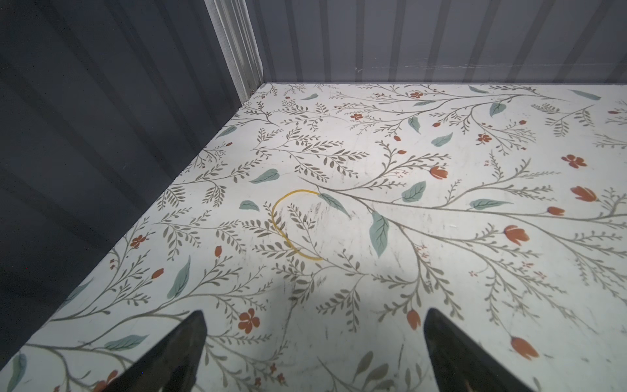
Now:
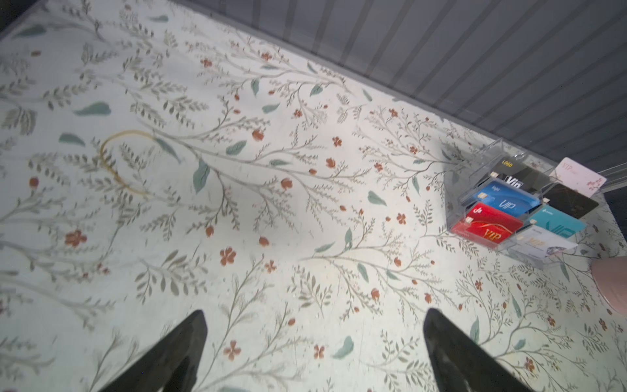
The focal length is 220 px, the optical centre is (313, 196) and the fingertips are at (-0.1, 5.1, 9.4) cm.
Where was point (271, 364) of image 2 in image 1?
out of view
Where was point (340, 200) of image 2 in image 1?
out of view
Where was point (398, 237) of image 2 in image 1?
out of view
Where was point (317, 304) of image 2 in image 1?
out of view
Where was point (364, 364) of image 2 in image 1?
out of view
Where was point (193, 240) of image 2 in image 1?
[391, 335]
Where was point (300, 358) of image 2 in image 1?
out of view
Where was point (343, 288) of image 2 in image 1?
out of view
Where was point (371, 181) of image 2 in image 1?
out of view
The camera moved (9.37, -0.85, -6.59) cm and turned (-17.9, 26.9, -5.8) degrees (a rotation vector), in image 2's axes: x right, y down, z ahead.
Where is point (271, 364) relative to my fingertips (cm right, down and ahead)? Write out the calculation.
Match in image 1: out of view, so can't triangulate
Depth by eye ≈ 20.5 cm
Right of the camera ≈ -4.0 cm
Down from the camera ≈ 14.6 cm
From the fingertips = (right, down, depth) − fingertips = (-4.0, 14.6, 20.5) − (-0.1, 5.1, 9.4) = (-3.9, 9.5, 11.1) cm
Between the fingers? no
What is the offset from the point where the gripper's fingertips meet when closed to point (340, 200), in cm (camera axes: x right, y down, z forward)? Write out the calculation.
Match in image 1: out of view, so can't triangulate
Depth by eye ≈ 29.7 cm
Right of the camera ≈ 3.5 cm
Down from the camera ≈ 0.6 cm
From the fingertips = (right, down, depth) − fingertips = (3.5, 0.6, 29.7) − (-0.1, 5.1, 9.4) = (3.6, -4.5, 20.3) cm
Between the fingers? no
